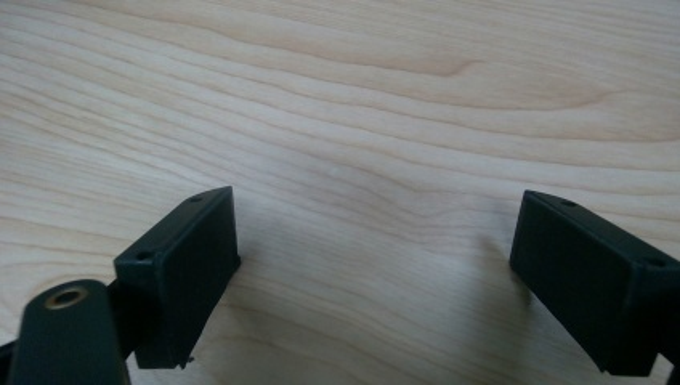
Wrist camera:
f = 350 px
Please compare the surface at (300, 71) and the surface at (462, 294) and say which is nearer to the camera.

the surface at (462, 294)

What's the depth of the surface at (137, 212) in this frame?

11.2cm

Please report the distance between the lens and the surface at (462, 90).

13.5cm

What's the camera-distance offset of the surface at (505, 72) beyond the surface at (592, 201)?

2.5cm

